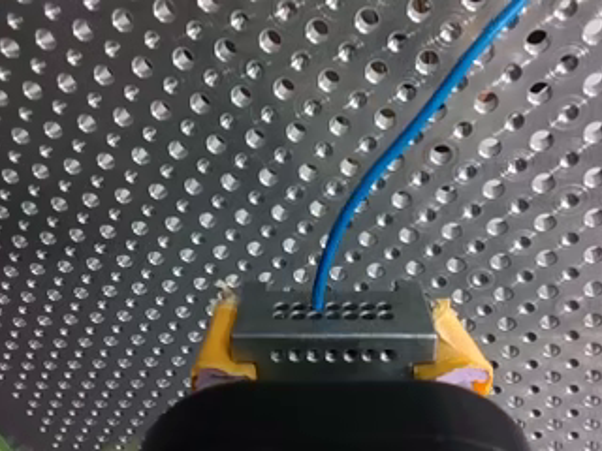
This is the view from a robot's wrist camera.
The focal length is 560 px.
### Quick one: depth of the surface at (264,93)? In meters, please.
0.245

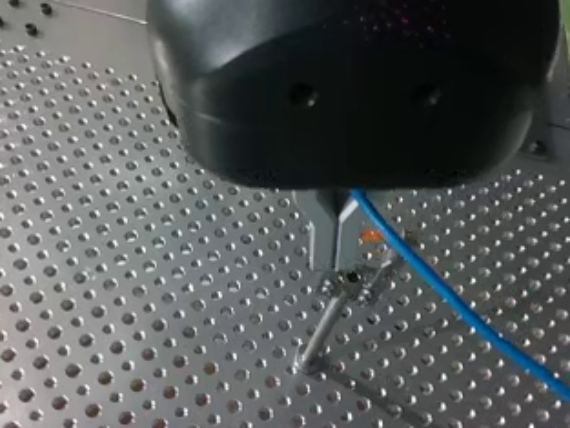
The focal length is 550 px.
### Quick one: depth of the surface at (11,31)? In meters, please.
0.486

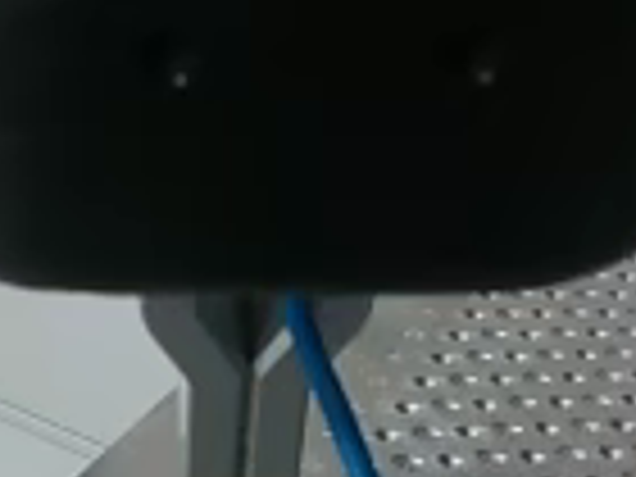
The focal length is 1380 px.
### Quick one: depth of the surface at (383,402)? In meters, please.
0.432

